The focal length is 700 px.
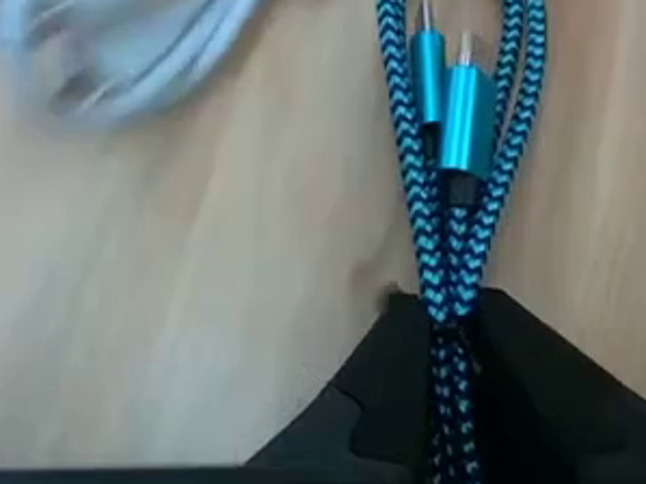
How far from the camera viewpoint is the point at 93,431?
0.371 ft

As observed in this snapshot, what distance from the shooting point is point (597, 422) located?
2.54 inches

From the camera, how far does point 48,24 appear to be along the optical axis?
0.348 feet

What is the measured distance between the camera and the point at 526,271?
0.375 feet

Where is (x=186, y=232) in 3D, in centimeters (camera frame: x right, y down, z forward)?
(-2.3, -0.2, 12.1)

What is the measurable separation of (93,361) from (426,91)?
0.225ft

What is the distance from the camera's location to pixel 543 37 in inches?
4.67

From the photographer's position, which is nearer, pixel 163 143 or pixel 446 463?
pixel 446 463

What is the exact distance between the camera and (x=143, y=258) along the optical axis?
0.120 meters

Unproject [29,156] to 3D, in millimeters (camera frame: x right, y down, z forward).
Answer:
(-52, -15, 127)

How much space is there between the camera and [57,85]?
0.113 m

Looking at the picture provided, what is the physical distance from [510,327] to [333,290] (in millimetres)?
35

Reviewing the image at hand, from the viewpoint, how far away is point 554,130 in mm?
121

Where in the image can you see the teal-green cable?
[452,27]

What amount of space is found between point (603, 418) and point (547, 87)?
2.93 inches

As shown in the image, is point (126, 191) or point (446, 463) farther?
point (126, 191)

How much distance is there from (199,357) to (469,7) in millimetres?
80
